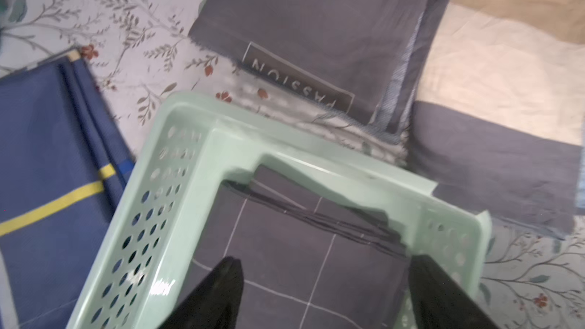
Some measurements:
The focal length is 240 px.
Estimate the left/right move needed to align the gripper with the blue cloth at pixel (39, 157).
Left: 23.9 centimetres
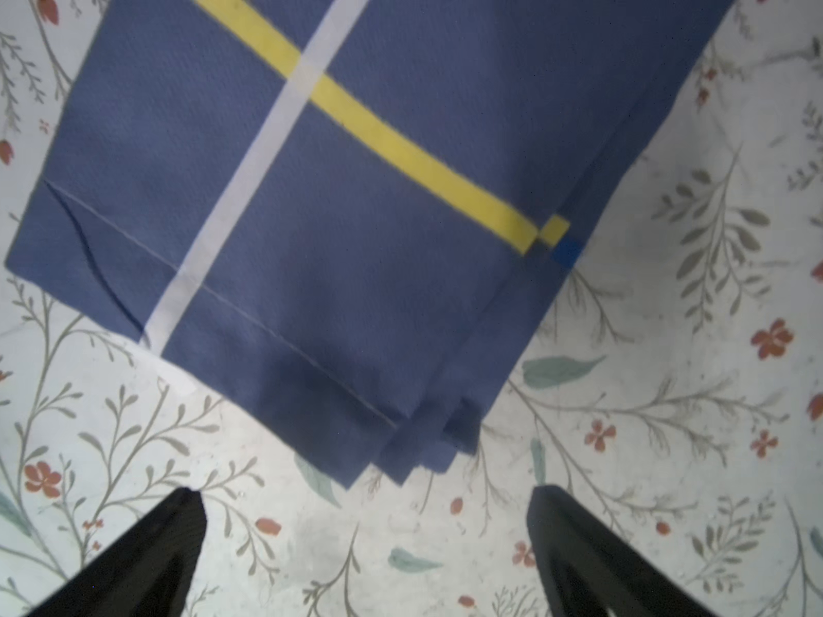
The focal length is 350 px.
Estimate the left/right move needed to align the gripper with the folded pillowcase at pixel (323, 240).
Left: 1.3 centimetres
